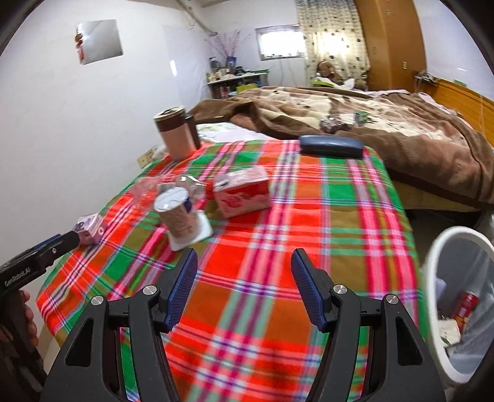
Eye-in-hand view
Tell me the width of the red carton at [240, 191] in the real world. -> For the red carton at [240, 191], the width is 2.8 inches.
